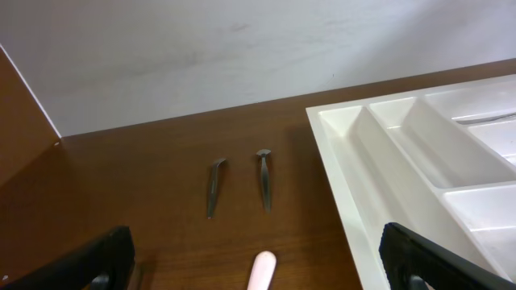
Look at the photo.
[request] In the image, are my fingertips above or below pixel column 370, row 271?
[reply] In the image, the fingertips are above pixel column 370, row 271.
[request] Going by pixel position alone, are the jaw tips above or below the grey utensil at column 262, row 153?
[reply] The jaw tips appear below the grey utensil at column 262, row 153 in the frame.
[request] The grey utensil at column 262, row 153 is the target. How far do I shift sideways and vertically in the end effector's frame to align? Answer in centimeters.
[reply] To line the gripper up with the grey utensil at column 262, row 153 in its own frame, it should move 0.5 cm to the right and 12.9 cm down.
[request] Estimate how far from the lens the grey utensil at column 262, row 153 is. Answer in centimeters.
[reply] Judging by eye, the grey utensil at column 262, row 153 is 43.1 cm from the camera.
